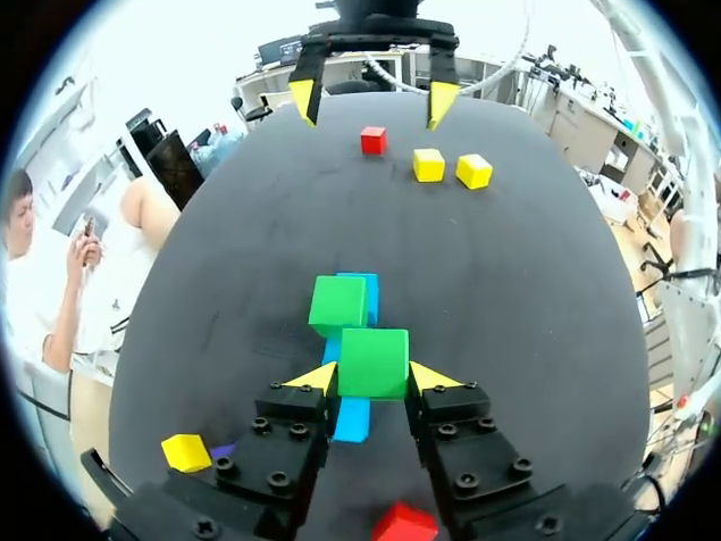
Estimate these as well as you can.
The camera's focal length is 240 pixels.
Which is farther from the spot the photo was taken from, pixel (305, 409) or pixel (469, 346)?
pixel (469, 346)
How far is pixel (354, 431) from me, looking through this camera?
11.7 cm
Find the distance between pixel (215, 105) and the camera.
162.3 cm
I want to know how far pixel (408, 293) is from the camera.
19.5 cm
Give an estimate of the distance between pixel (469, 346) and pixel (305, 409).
14.3 cm
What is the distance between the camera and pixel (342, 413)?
12.4 cm
